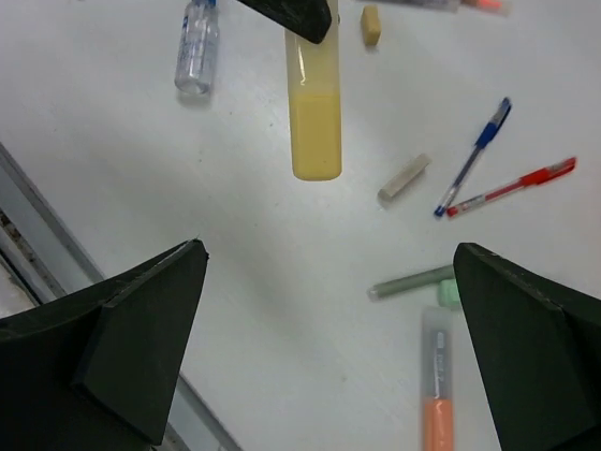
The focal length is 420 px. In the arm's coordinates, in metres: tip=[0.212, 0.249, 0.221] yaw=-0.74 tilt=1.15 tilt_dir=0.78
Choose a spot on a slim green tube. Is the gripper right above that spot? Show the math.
Slim green tube: pixel (427, 278)
Going straight down, the gripper lands at: (299, 291)
Gap right in the image ≈ 0.112 m
Gap up in the image ≈ 0.011 m
Image right, in the arm's axes = (cos(yaw), sin(yaw)) = (cos(-0.74), sin(-0.74)) = (0.738, -0.674)
Image up, in the arm's axes = (-sin(yaw), cos(yaw)) = (0.674, 0.738)
Move = gap right × image right + gap up × image up = 0.112 × (0.738, -0.674) + 0.011 × (0.674, 0.738) = (0.090, -0.067) m
Target = tip + move = (0.212, 0.249) + (0.090, -0.067) = (0.302, 0.182) m
Length of the move = √(0.090² + (-0.067)²) = 0.112 m
Lined up (within 0.02 m)? 0.112 ≥ 0.02, so no
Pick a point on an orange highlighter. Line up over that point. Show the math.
Orange highlighter: pixel (436, 380)
Going straight down, the gripper lands at: (299, 291)
Gap right in the image ≈ 0.115 m
Gap up in the image ≈ -0.072 m
Image right, in the arm's axes = (cos(yaw), sin(yaw)) = (cos(-0.74), sin(-0.74)) = (0.738, -0.674)
Image up, in the arm's axes = (-sin(yaw), cos(yaw)) = (0.674, 0.738)
Move = gap right × image right + gap up × image up = 0.115 × (0.738, -0.674) + (-0.072) × (0.674, 0.738) = (0.036, -0.131) m
Target = tip + move = (0.212, 0.249) + (0.036, -0.131) = (0.248, 0.118) m
Length of the move = √(0.036² + (-0.131)²) = 0.136 m
Lined up before the move (within 0.02 m)? 0.136 ≥ 0.02, so no
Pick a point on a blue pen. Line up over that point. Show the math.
Blue pen: pixel (498, 118)
Going straight down, the gripper lands at: (299, 291)
Gap right in the image ≈ 0.195 m
Gap up in the image ≈ 0.170 m
Image right, in the arm's axes = (cos(yaw), sin(yaw)) = (cos(-0.74), sin(-0.74)) = (0.738, -0.674)
Image up, in the arm's axes = (-sin(yaw), cos(yaw)) = (0.674, 0.738)
Move = gap right × image right + gap up × image up = 0.195 × (0.738, -0.674) + 0.170 × (0.674, 0.738) = (0.258, -0.006) m
Target = tip + move = (0.212, 0.249) + (0.258, -0.006) = (0.470, 0.243) m
Length of the move = √(0.258² + (-0.006)²) = 0.258 m
Lined up before the move (within 0.02 m)? 0.258 ≥ 0.02, so no
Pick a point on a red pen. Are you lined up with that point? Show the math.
Red pen: pixel (560, 169)
Going straight down, the gripper lands at: (299, 291)
Gap right in the image ≈ 0.256 m
Gap up in the image ≈ 0.120 m
Image right, in the arm's axes = (cos(yaw), sin(yaw)) = (cos(-0.74), sin(-0.74)) = (0.738, -0.674)
Image up, in the arm's axes = (-sin(yaw), cos(yaw)) = (0.674, 0.738)
Move = gap right × image right + gap up × image up = 0.256 × (0.738, -0.674) + 0.120 × (0.674, 0.738) = (0.270, -0.084) m
Target = tip + move = (0.212, 0.249) + (0.270, -0.084) = (0.482, 0.165) m
Length of the move = √(0.270² + (-0.084)²) = 0.283 m
Lined up (within 0.02 m)? 0.283 ≥ 0.02, so no
